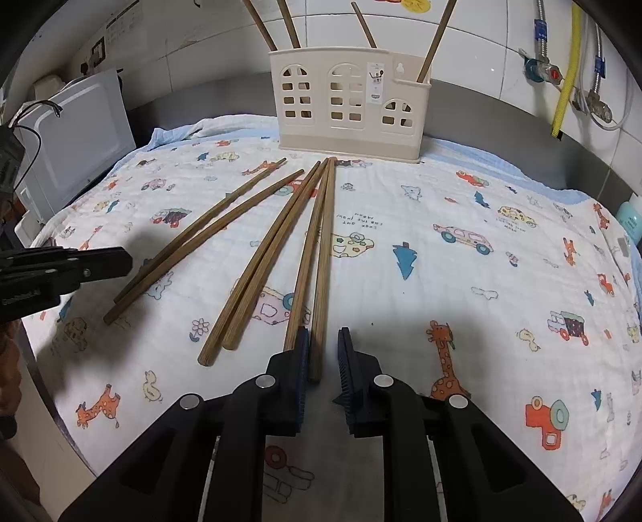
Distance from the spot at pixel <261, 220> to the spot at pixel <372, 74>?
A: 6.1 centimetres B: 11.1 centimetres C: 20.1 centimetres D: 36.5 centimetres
C
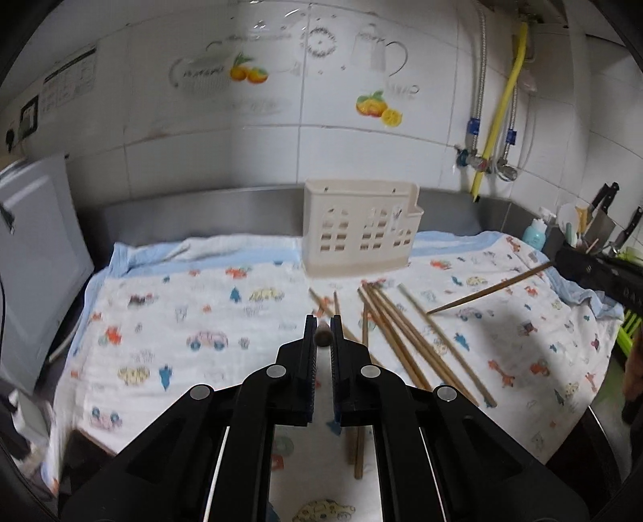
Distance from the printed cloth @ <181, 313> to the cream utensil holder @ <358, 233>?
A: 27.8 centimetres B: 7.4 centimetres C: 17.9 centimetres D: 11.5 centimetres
A
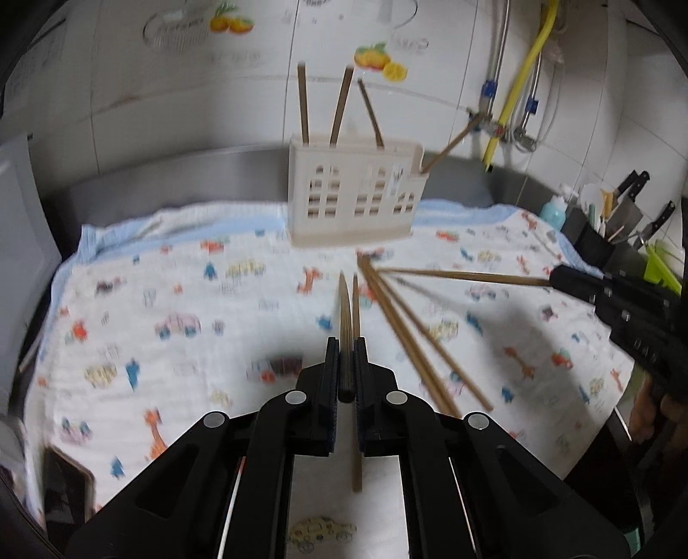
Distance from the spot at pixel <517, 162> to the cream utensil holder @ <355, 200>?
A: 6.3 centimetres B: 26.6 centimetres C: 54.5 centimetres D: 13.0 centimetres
C
